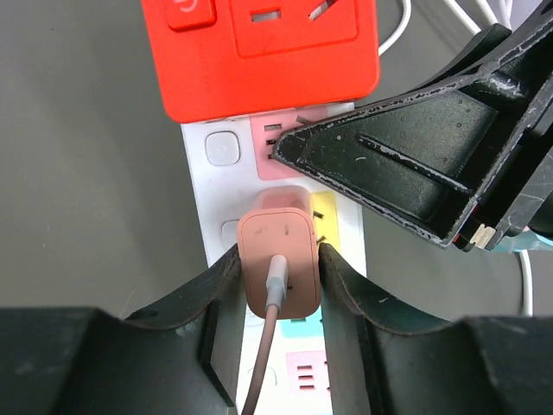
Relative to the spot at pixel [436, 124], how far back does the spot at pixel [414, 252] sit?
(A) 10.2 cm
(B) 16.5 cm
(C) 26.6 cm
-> B
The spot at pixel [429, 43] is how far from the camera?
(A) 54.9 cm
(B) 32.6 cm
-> B
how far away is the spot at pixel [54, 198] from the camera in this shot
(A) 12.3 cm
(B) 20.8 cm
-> B
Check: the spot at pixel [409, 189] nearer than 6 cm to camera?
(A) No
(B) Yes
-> A
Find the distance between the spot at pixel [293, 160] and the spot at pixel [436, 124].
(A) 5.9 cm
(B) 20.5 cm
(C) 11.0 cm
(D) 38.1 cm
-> A
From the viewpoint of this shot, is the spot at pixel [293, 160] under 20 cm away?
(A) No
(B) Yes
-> B
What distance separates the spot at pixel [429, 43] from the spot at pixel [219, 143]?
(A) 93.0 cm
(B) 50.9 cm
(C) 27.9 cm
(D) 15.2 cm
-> C
